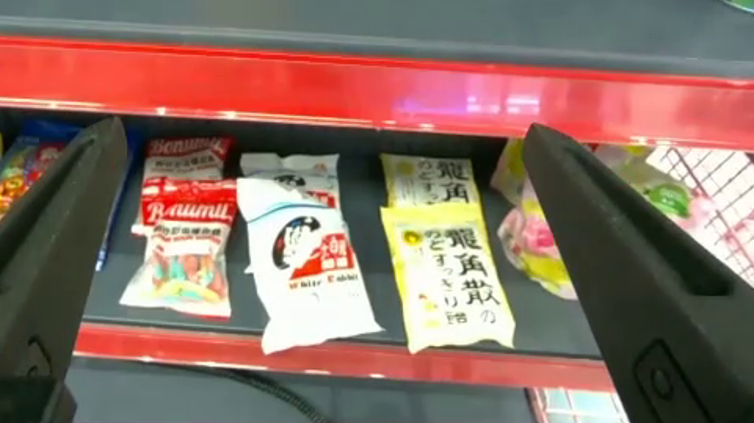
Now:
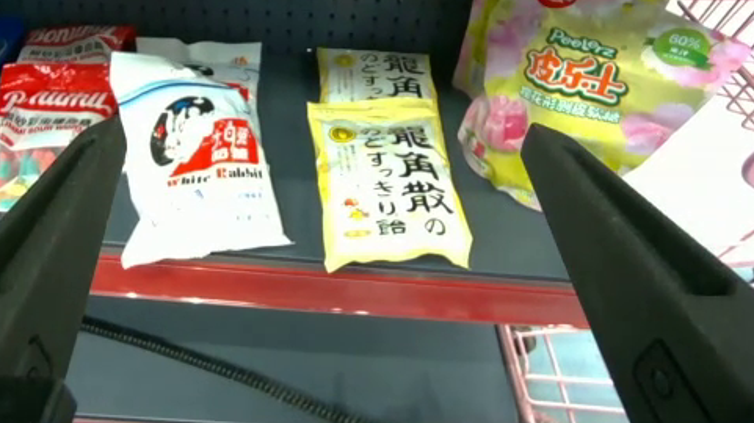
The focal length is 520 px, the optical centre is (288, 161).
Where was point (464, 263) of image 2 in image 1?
[510, 344]
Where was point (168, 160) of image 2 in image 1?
[286, 265]
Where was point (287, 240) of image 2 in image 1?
[379, 327]
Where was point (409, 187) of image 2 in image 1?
[466, 283]
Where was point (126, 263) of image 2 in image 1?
[267, 349]
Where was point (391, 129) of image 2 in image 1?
[447, 231]
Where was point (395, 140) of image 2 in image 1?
[452, 242]
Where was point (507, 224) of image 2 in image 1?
[541, 311]
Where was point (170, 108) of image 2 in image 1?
[287, 226]
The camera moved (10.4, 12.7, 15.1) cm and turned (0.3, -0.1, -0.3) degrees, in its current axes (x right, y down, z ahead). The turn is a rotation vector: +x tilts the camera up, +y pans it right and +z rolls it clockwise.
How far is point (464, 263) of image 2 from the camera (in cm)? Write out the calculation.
Match in image 1: (510, 344)
Lens distortion: small
With the camera's turn undone = (510, 344) rotated by (-0.3, 0.1, 0.3) degrees = (511, 348)
Shift in y = 348 - 263 = 85 px
Pixels from centre = 348 - 161 = 187 px
Depth = (focal length · move down - pixels from centre · move ahead) / shift = (520 · 12.7 - 187 · 15.1) / 85 = (6604 - 2823.7) / 85 = 3780.3 / 85 = 44.5 cm
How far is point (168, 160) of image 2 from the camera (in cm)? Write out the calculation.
Match in image 1: (286, 265)
Lens distortion: small
With the camera's turn undone = (286, 265) rotated by (-0.3, 0.1, 0.3) degrees = (286, 268)
Shift in x = 286 - 168 = 118 px
Pixels from centre = 286 - 288 = -2 px
Depth = (focal length · move right - pixels from centre · move ahead) / shift = (520 · 10.4 - (-2) · 15.1) / 118 = (5408 - (-30.2)) / 118 = 5438.2 / 118 = 46.1 cm
